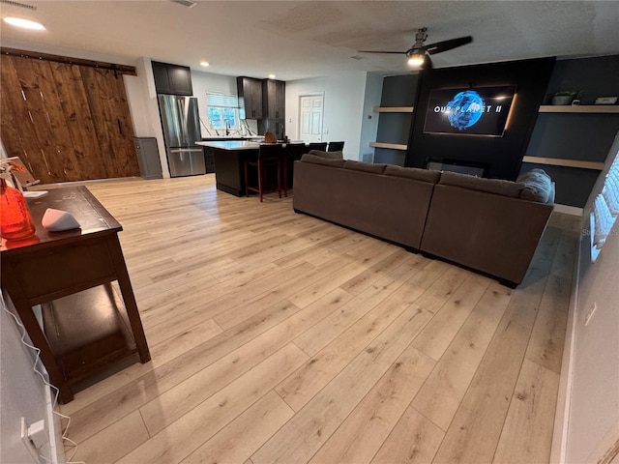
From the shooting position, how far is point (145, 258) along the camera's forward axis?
8.21 feet

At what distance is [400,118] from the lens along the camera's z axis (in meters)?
6.03

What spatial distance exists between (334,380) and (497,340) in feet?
3.68

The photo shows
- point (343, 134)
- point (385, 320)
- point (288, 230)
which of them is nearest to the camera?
point (385, 320)

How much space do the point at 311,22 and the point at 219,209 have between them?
2.68 meters

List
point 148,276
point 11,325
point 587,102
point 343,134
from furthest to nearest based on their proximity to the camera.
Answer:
point 343,134 → point 587,102 → point 148,276 → point 11,325

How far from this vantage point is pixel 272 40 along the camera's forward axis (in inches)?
145

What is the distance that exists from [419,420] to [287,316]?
3.08ft

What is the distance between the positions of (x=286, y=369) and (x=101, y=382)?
37.2 inches

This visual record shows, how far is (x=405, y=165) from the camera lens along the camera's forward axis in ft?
19.2

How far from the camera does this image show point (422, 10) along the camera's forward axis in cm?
260

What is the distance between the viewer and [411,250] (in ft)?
9.23

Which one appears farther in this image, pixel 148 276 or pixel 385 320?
pixel 148 276

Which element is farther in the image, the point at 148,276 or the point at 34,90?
the point at 34,90

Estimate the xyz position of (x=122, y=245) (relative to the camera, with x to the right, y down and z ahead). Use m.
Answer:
(-1.96, 0.14, 2.72)

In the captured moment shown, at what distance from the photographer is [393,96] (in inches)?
236

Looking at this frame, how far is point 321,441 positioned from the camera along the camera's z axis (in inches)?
44.0

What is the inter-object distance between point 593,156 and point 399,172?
12.3 ft

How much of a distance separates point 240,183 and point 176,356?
342 centimetres

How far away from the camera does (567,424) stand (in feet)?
3.55

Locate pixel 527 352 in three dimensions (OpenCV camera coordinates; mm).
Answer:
(1336, 738, 1595)

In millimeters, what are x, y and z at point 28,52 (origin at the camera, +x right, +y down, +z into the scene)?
(-4663, -2977, 4320)

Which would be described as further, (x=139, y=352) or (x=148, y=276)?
(x=148, y=276)
